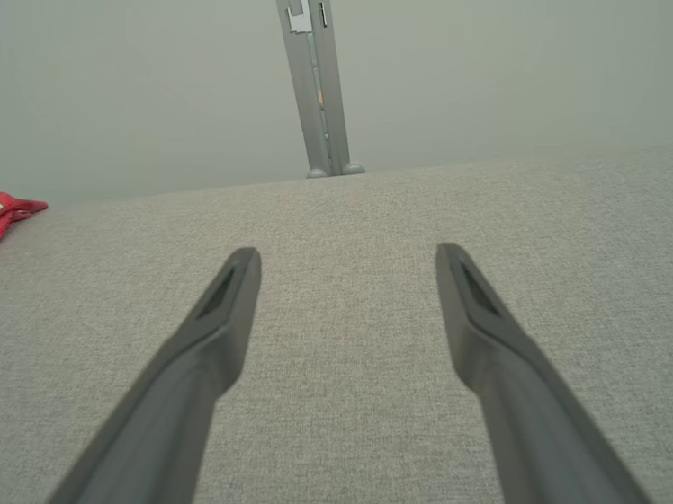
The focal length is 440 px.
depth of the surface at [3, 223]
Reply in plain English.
Around 17.5 inches.
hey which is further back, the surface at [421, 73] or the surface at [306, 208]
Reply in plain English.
The surface at [421, 73] is farther.
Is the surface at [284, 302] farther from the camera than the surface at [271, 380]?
Yep
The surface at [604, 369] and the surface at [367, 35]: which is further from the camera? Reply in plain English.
The surface at [367, 35] is more distant.
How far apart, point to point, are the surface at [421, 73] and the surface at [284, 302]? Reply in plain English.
About 21.1 inches, straight-line.
